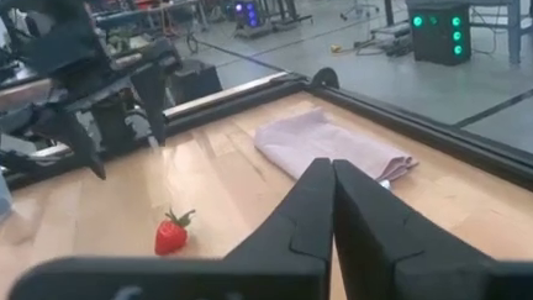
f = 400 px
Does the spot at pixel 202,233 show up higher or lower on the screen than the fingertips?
lower
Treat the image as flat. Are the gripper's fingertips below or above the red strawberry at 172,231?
above
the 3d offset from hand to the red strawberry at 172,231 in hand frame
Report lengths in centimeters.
13.5cm left, 19.6cm down, 24.9cm forward
